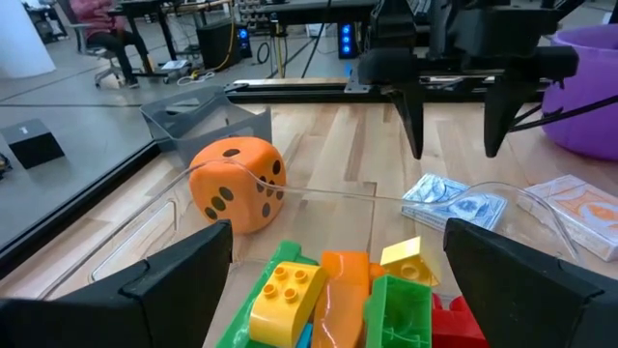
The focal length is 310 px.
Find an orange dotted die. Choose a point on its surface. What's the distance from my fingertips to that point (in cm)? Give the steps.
Where the fingertips would meet: pixel (340, 232), depth: about 11.0 cm
Orange dotted die: pixel (233, 197), depth: about 30.5 cm
Ahead = object depth - fingertip depth = 30.5 - 11.0 = 19.5 cm
Right of the fingertips: about -8.7 cm
Down from the fingertips: about 0.1 cm
Total distance = sqrt(ahead^2 + right^2 + down^2) = sqrt(19.5^2 + (-8.7)^2 + 0.1^2) = 21.4 cm
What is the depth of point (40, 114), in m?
3.406
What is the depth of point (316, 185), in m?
0.407
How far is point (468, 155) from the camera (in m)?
0.431
